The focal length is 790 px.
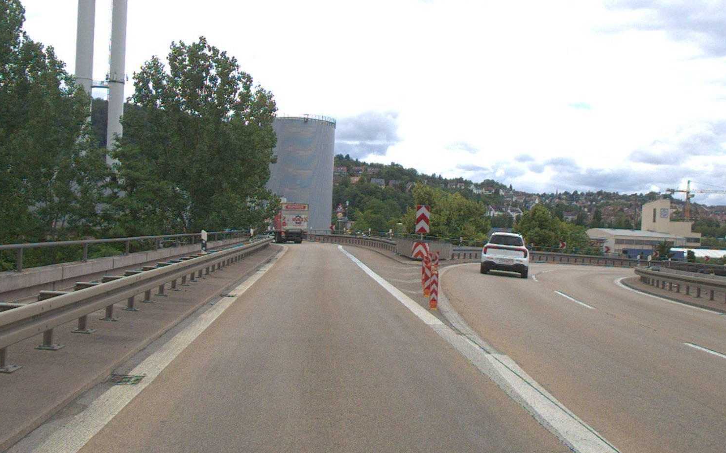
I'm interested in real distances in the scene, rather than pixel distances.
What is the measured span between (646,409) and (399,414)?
2.30 metres

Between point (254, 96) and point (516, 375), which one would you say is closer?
point (516, 375)

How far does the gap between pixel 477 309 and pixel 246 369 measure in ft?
26.3

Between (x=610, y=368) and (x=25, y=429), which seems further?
(x=610, y=368)

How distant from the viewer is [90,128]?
42.4 meters

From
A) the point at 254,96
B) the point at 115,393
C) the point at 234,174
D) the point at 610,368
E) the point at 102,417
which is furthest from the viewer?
the point at 254,96

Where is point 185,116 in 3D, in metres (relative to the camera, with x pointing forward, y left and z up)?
(45.31, 10.23, 6.07)

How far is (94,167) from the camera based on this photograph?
4471 centimetres

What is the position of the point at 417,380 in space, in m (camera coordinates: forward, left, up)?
(8.08, -0.55, -1.50)

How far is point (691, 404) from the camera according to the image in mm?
7476

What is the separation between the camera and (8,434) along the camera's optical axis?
533 centimetres

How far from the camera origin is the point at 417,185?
212 feet

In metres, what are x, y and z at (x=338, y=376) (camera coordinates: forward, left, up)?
(8.08, 0.25, -1.46)

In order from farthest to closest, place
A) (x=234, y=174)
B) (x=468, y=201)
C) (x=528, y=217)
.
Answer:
(x=528, y=217) > (x=468, y=201) > (x=234, y=174)

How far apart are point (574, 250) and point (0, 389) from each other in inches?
2432

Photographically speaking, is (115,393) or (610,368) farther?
(610,368)

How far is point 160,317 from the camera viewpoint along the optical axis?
12.0 meters

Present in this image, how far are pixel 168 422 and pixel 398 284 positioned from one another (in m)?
16.2

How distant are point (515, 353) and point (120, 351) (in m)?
4.76

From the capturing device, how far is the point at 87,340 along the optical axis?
9.36m

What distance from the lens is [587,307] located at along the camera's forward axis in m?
18.3

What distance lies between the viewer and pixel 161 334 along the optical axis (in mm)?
10424

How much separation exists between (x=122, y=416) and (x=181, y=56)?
4165 centimetres
